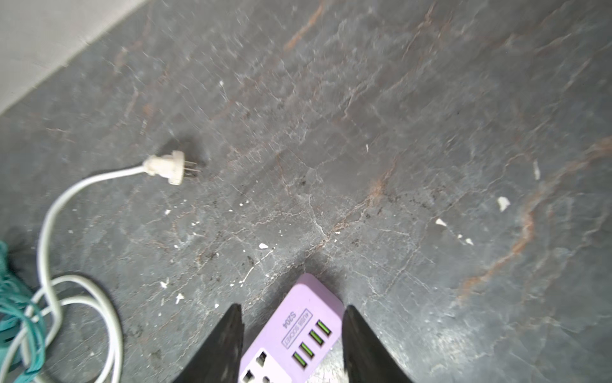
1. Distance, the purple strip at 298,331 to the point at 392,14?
In the real scene, the purple strip at 298,331 and the point at 392,14 are separated by 0.282 m, point to point.
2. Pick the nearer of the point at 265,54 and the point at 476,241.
Comparing the point at 265,54 with the point at 476,241, the nearer to the camera is the point at 476,241.
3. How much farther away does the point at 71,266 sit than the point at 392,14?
From the viewpoint, the point at 71,266 is farther than the point at 392,14 by approximately 0.071 m.
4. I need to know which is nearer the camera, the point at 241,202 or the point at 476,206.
Of the point at 241,202 and the point at 476,206, the one in front from the camera's view is the point at 476,206.
